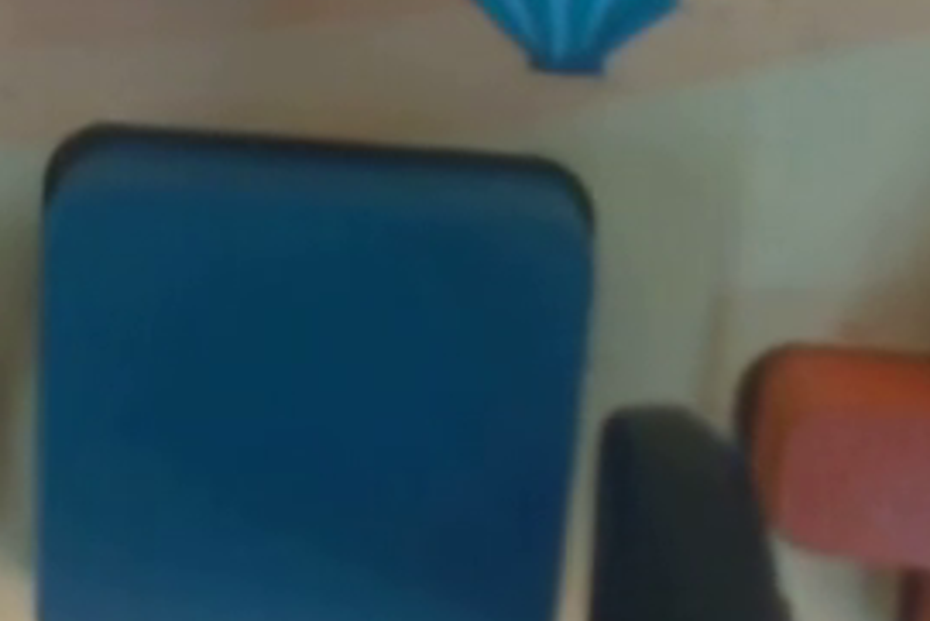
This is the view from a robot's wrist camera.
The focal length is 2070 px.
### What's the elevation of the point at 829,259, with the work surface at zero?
Its height is 0.0 cm.

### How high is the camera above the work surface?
It's 12.4 cm up.

